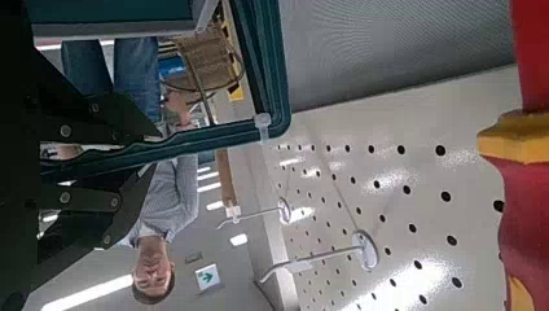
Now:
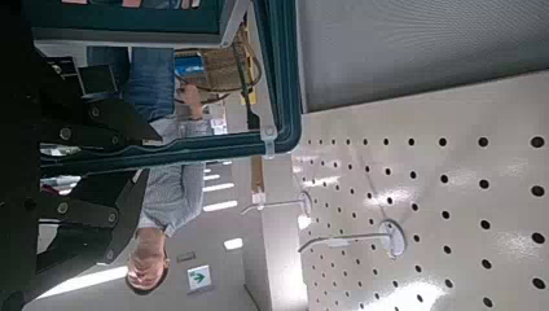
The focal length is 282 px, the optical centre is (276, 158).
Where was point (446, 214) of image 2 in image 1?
[412, 227]
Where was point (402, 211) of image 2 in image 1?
[371, 223]
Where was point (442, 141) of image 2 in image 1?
[400, 149]
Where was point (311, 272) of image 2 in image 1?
[299, 279]
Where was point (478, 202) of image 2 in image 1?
[442, 216]
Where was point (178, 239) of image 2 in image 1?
[181, 241]
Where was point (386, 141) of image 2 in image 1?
[347, 148]
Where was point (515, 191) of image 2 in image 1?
[475, 204]
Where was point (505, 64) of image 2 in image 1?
[459, 58]
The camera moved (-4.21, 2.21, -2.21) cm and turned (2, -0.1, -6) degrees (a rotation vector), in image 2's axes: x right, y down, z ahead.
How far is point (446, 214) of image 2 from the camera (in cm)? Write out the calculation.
Match in image 1: (412, 227)
Lens distortion: small
Corrected for the turn = (412, 227) rotated by (-2, 0.1, 6) degrees = (405, 252)
Parallax in x = 405 − 446 = -41 px
Pixels from centre = 405 − 276 = 129 px
Depth = (focal length × move right − pixels from centre × move ahead) / parallax = (282 × (-4.21) − 129 × (-2.21)) / (-41) = (-1187.22 − (-285.09)) / (-41) = -902.13 / (-41) = 22.0 cm
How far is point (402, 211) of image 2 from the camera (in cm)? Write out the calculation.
Match in image 1: (371, 223)
Lens distortion: small
Corrected for the turn = (371, 223) rotated by (-2, 0.1, 6) degrees = (365, 243)
Parallax in x = 365 − 402 = -37 px
Pixels from centre = 365 − 276 = 89 px
Depth = (focal length × move right − pixels from centre × move ahead) / parallax = (282 × (-4.21) − 89 × (-2.21)) / (-37) = (-1187.22 − (-196.69)) / (-37) = -990.53 / (-37) = 26.8 cm
